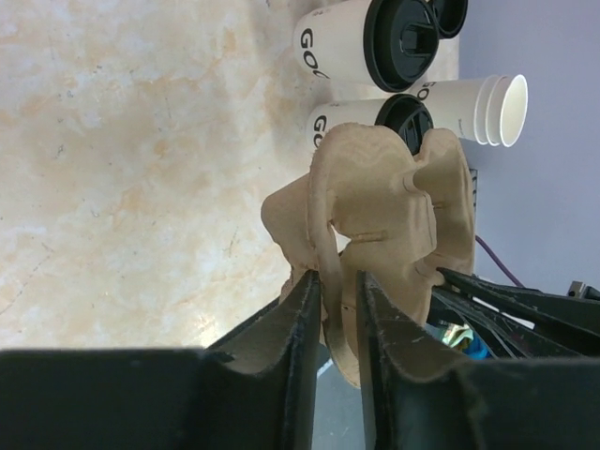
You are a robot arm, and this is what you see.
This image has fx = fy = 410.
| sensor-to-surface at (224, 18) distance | 35 centimeters. |
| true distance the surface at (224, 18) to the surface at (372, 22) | 13 centimeters. |
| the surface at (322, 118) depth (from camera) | 43 centimeters. |
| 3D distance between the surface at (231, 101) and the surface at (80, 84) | 12 centimeters. |
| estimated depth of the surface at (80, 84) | 30 centimeters. |
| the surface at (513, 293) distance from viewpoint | 21 centimeters. |
